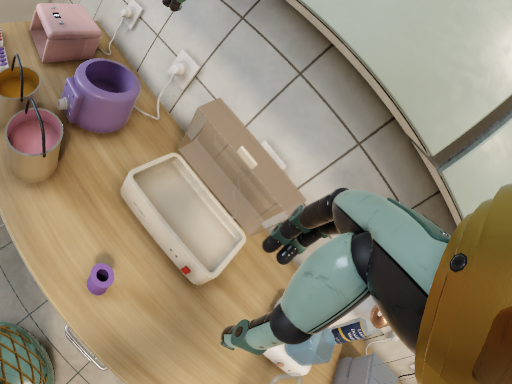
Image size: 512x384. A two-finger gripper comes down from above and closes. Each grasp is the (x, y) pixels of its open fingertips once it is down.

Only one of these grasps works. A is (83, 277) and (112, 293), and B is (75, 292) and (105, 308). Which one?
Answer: A

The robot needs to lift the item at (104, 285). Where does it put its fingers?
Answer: [[83, 269], [115, 291]]

